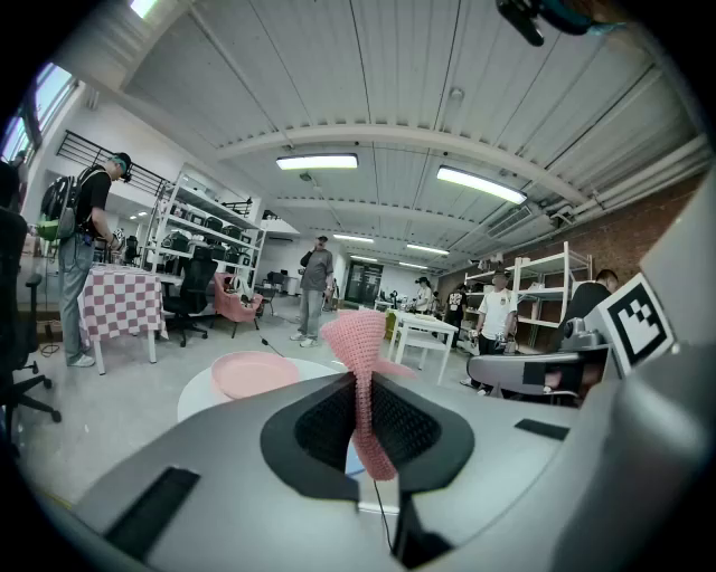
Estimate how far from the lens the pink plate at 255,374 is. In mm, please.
431 mm
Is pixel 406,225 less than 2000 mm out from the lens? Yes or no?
no
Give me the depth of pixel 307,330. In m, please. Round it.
2.61 m
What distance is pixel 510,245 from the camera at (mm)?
3098 mm
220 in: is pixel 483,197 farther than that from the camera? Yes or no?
no
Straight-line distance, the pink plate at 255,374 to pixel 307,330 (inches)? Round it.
90 in
